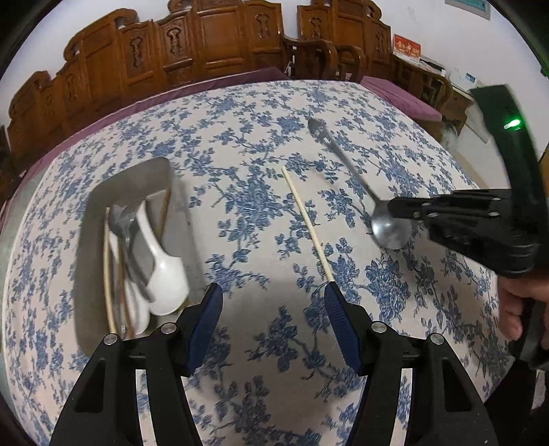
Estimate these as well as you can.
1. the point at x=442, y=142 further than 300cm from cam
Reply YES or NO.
NO
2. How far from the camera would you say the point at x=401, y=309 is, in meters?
0.172m or so.
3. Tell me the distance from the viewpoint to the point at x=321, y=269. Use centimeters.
The point at x=321, y=269 sits about 19.7cm away.
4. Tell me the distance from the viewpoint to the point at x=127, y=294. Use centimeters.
Approximately 16.0cm.
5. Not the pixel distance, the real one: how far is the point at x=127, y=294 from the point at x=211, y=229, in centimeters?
About 11.5cm.
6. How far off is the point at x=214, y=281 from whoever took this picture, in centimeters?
It's about 19.0cm away.
